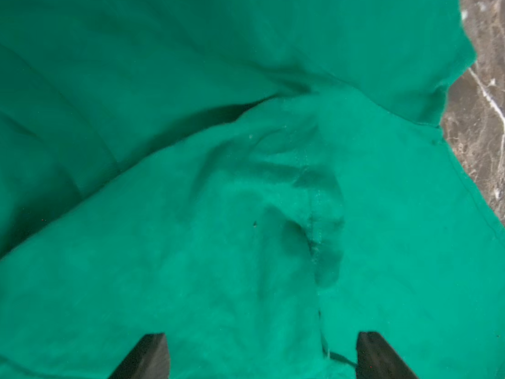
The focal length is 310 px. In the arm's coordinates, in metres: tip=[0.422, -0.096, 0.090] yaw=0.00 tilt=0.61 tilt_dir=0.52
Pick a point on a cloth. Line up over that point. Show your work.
Cloth: pixel (151, 145)
Spot straight below the gripper: (184, 254)
Offset right in the image ~ -0.012 m
Offset up in the image ~ 0.053 m
Image right, in the arm's axes = (cos(yaw), sin(yaw)) = (cos(0.00), sin(0.00)) = (1.000, 0.000)
Image up, in the arm's axes = (-sin(yaw), cos(yaw)) = (0.000, 1.000)
Move = offset right * image right + offset up * image up = -0.012 * (1.000, 0.000) + 0.053 * (0.000, 1.000) = (-0.012, 0.053) m
Target = tip + move = (0.422, -0.096) + (-0.012, 0.053) = (0.410, -0.043) m
Length of the move = sqrt((-0.012)**2 + 0.053**2) = 0.054 m
Lined up before moving (within 0.02 m)? 0.054 >= 0.02, so no
